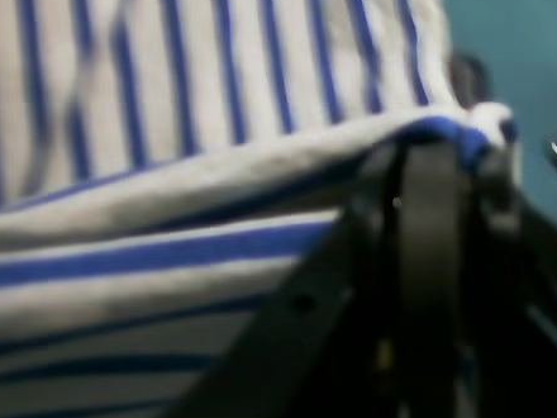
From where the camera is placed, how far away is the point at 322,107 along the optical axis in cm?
25.2

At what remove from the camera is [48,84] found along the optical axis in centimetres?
26.9

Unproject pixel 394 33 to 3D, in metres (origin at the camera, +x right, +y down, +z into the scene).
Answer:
(0.043, -0.064, 0.254)

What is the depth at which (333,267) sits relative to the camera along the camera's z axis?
0.296 ft

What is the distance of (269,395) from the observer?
0.229 feet

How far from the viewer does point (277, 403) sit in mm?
69

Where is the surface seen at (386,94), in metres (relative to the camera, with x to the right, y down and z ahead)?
(0.040, -0.041, 0.250)

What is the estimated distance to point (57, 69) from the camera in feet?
0.887

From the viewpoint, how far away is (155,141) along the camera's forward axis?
25.8 centimetres

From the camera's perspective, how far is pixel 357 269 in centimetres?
8.9

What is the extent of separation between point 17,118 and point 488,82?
16.5cm

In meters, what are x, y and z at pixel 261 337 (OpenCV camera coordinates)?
(-0.001, 0.014, 0.080)

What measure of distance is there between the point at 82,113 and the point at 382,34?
10.8cm

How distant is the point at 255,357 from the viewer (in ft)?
0.251
